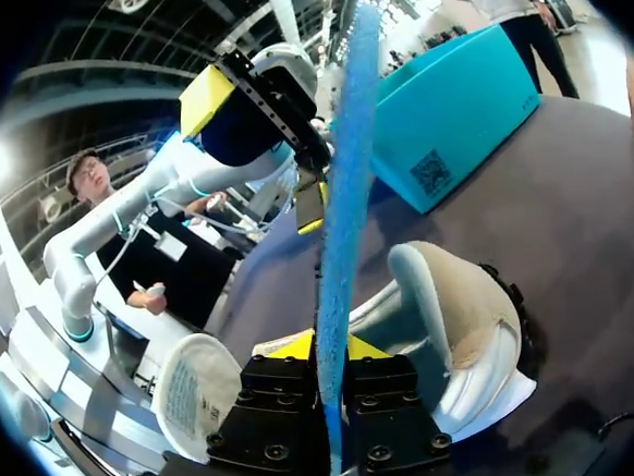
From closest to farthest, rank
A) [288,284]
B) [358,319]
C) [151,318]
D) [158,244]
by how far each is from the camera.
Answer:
[358,319] < [288,284] < [158,244] < [151,318]

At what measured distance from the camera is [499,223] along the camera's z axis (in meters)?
0.168

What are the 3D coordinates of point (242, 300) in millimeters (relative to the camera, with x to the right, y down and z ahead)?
(-225, 183, 644)

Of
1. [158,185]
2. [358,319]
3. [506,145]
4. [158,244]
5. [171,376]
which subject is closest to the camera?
[171,376]

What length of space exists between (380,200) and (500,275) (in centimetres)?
26.1

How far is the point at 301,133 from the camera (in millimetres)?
186

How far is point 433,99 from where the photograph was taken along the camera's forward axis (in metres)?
0.195

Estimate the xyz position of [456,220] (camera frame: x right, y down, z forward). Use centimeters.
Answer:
(15.2, -2.1, 21.7)

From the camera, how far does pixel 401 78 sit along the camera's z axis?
46.5 centimetres

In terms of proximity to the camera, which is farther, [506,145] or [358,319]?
[506,145]

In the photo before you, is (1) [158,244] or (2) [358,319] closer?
(2) [358,319]

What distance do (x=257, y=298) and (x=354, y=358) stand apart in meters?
0.498

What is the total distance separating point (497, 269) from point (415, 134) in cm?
16.1

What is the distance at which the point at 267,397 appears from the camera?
67 millimetres

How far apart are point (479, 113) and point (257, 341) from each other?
508 millimetres

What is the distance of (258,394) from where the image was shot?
6.8 cm

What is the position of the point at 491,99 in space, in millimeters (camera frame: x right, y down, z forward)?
(217, -182, 187)

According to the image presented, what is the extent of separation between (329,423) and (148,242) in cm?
91.6

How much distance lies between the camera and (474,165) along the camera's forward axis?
0.230 m

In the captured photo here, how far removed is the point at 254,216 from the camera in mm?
2857

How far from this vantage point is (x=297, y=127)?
0.181 meters

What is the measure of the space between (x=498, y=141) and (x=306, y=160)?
0.841 feet
